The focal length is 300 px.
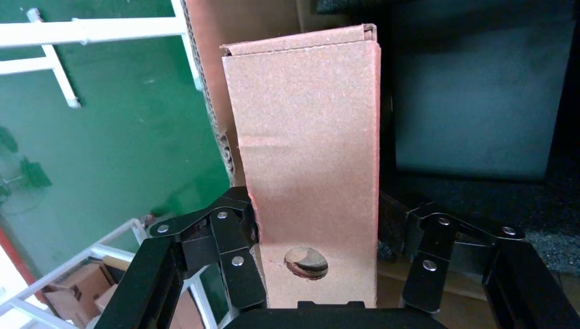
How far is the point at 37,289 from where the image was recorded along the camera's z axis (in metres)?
1.332

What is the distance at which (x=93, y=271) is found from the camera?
1387 millimetres

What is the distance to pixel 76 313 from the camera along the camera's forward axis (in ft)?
4.416

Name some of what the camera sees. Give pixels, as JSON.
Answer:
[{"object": "small box", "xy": [311, 144]}]

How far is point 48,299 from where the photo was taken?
1371 millimetres

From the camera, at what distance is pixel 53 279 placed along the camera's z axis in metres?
1.379
